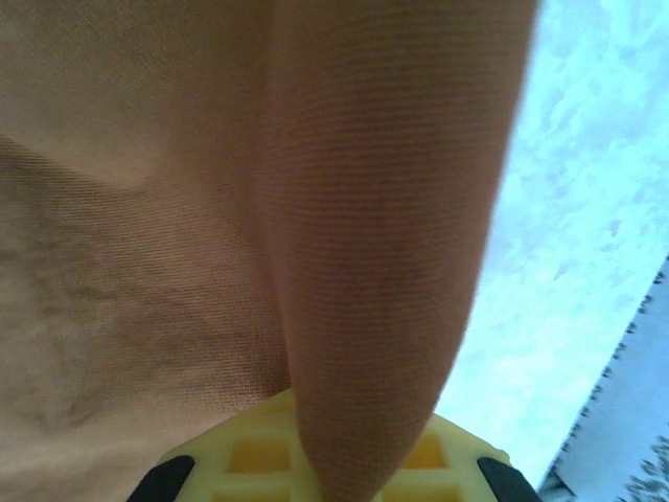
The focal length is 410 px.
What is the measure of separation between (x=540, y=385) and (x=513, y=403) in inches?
1.11

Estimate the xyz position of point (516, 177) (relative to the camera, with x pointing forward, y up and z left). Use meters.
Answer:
(0.229, 0.044, -0.102)

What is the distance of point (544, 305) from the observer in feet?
0.963

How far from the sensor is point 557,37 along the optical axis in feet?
0.650

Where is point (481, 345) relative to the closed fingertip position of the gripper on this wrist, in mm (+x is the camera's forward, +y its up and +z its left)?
(195, -28, -102)

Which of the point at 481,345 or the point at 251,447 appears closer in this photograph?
the point at 251,447

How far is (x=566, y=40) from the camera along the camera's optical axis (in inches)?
7.90

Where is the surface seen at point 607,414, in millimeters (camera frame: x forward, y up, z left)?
(449, -176, -302)

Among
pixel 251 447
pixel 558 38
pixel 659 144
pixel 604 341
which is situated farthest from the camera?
pixel 604 341

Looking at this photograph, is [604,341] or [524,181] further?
[604,341]

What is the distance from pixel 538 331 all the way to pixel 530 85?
0.183 m

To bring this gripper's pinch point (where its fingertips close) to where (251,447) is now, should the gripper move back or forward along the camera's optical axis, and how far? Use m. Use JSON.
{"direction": "back", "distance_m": 0.022}

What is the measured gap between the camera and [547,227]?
257 mm

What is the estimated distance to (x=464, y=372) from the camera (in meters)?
0.296

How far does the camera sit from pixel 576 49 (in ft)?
0.674

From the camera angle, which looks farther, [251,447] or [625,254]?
[625,254]

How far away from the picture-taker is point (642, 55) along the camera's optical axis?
22.3 cm

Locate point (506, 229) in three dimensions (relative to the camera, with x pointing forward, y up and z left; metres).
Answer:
(0.244, 0.015, -0.102)

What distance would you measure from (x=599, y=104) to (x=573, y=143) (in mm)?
24

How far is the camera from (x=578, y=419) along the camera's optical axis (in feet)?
1.575

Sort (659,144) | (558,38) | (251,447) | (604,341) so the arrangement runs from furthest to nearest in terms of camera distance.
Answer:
(604,341)
(659,144)
(558,38)
(251,447)

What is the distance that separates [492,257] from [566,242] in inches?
2.39

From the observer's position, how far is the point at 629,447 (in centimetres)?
42.7

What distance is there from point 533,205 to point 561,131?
4.4 cm

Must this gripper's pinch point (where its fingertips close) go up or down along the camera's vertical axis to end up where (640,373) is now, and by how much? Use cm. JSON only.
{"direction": "down", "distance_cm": 8.6}

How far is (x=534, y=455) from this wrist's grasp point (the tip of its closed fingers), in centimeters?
40.3

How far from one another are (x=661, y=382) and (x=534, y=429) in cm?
14.1
